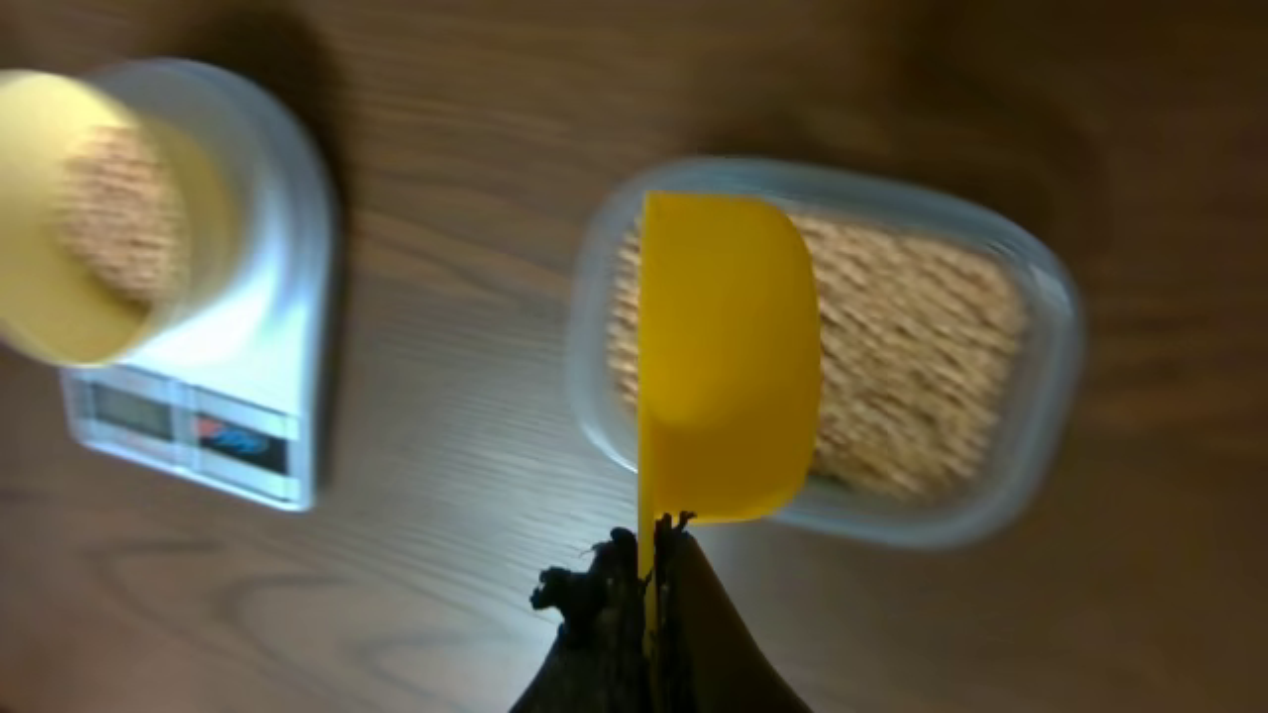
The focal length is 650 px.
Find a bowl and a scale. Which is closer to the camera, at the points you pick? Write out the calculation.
Bowl: at (68, 319), depth: about 29.1 cm
Scale: at (201, 408), depth: about 34.5 cm
Comparison: 29.1 < 34.5
Closer: bowl
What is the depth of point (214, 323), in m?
0.314
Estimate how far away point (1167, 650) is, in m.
0.280
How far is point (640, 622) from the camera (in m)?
0.072
